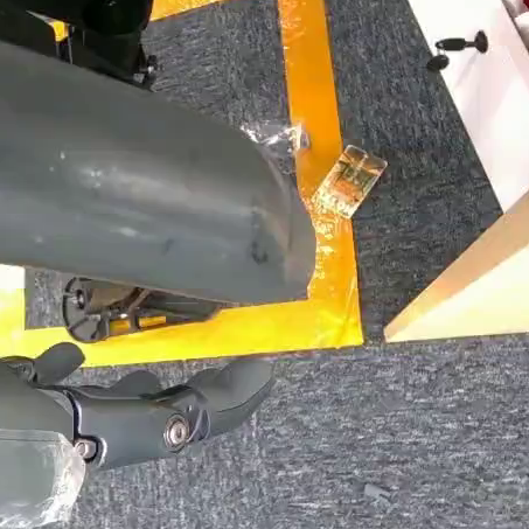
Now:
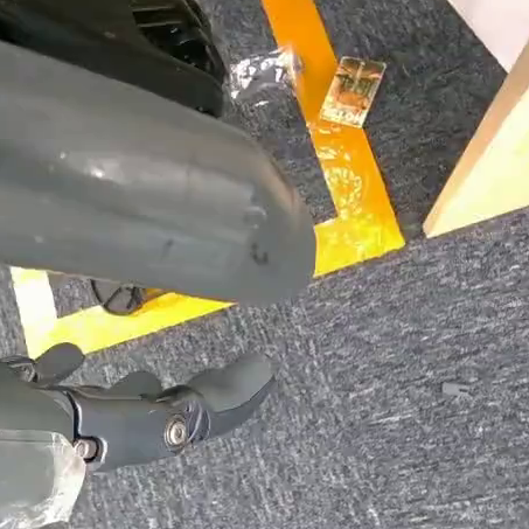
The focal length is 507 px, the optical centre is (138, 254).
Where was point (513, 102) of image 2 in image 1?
[443, 297]
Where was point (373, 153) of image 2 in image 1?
[354, 247]
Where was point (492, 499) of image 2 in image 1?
out of view
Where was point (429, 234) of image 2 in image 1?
[388, 338]
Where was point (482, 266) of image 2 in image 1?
[430, 382]
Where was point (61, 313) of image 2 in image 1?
[30, 324]
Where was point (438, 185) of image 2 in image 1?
[408, 293]
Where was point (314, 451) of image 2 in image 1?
[233, 517]
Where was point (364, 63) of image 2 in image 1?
[368, 156]
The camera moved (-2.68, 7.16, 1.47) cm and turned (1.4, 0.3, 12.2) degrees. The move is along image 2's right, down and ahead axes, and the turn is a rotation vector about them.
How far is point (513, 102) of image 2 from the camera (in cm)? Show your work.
Match in image 1: (443, 297)
Lens distortion: small
Without the rotation = (443, 297) rotated by (-1.4, -0.3, -12.2) degrees = (443, 244)
Parallax in y = 244 - 102 = 142 px
Pixels from centre = 244 - 254 = -10 px
Depth = (focal length * move down - pixels from centre * move ahead) / parallax = (507 * 7.16 - (-10) * 1.47) / 142 = (3630.12 - (-14.7)) / 142 = 3644.82 / 142 = 25.7 cm
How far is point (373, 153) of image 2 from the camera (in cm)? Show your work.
Match in image 1: (354, 247)
Lens distortion: small
Without the rotation = (354, 247) rotated by (-1.4, -0.3, -12.2) degrees = (346, 214)
Parallax in y = 214 - 153 = 61 px
Pixels from centre = 214 - 254 = -40 px
Depth = (focal length * move down - pixels from centre * move ahead) / parallax = (507 * 7.16 - (-40) * 1.47) / 61 = (3630.12 - (-58.8)) / 61 = 3688.92 / 61 = 60.5 cm
